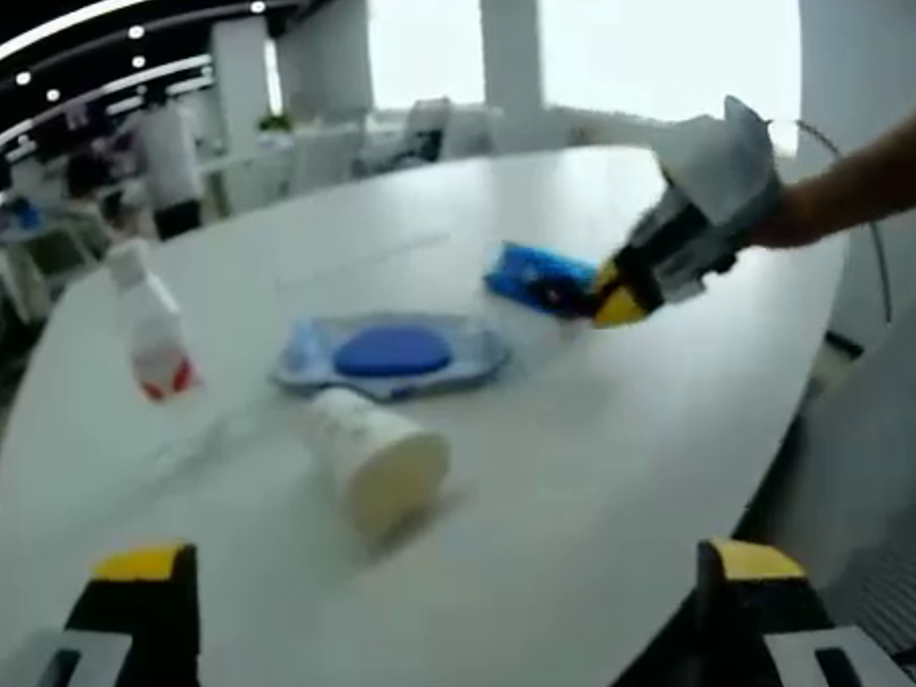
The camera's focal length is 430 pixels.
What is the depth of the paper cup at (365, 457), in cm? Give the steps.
Physical size ≈ 5.6 cm
Endpoints: (332, 475), (422, 427)
Size in pixels = √((422 − 332)² + (475 − 427)²) = 102 px
Depth = focal length × physical size ÷ size in pixels = 430 × 5.6 ÷ 102 = 23.6 cm
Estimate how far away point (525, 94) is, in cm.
259.1
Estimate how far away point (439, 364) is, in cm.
37.7
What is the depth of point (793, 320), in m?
0.426
